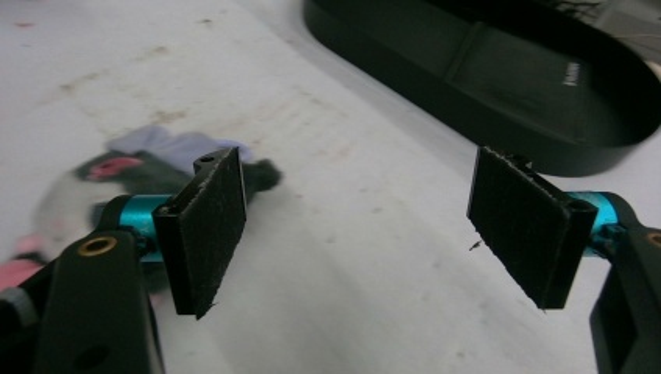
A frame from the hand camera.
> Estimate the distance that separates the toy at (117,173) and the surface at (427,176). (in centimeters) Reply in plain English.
The straight-line distance between the toy at (117,173) and the surface at (427,176) is 18.0cm.
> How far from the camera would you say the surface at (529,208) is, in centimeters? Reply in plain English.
Along the camera's viewing axis, the surface at (529,208) is 8.5cm out.
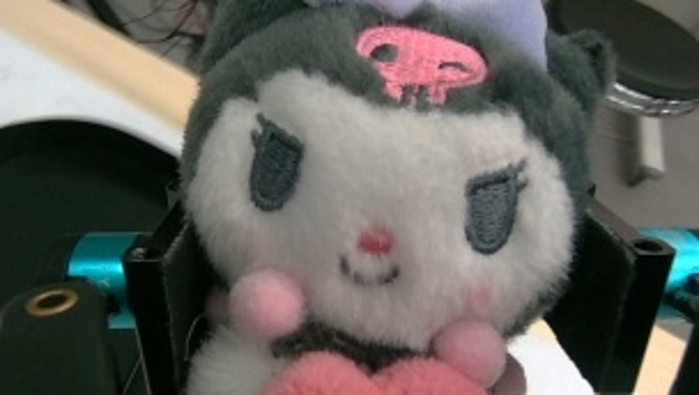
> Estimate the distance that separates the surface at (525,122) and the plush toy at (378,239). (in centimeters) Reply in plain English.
The straight-line distance between the surface at (525,122) and the plush toy at (378,239) is 2.8cm.
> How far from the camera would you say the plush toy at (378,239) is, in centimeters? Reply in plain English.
Along the camera's viewing axis, the plush toy at (378,239) is 7.2cm out.
